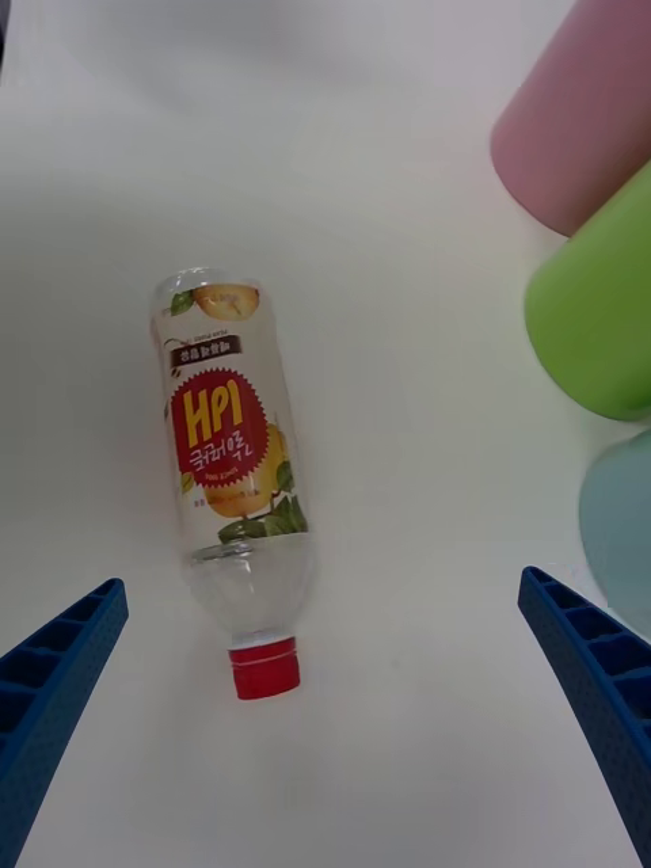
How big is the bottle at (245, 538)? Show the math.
Physical span ≈ 21.0 cm
Opposite edges: (208, 269), (267, 696)
Span in pixels = sqrt((267 - 208)^2 + (696 - 269)^2) = 431 px
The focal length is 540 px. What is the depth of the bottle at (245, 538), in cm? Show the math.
Distance from the camera = focal length * physical span / span in pixels = 540 * 21.0 / 431 = 26.3 cm
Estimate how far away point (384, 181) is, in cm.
41.7
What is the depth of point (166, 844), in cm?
24.8
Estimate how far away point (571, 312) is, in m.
0.373
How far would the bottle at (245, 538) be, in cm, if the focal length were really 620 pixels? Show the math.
Distance from the camera = focal length * physical span / span in pixels = 620 * 21.0 / 431 = 30.2 cm
